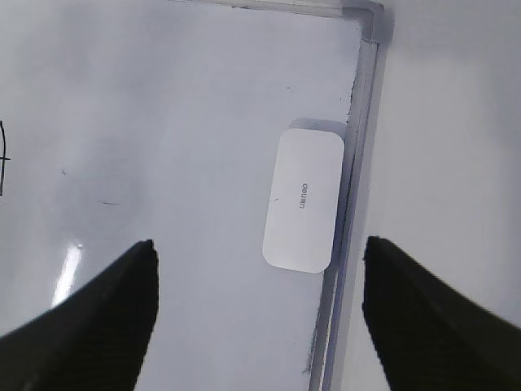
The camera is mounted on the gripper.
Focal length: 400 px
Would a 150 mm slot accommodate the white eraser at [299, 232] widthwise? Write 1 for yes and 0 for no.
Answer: 1
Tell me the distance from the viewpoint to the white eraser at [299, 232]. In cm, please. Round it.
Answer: 37 cm
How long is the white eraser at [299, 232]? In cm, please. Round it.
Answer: 13 cm
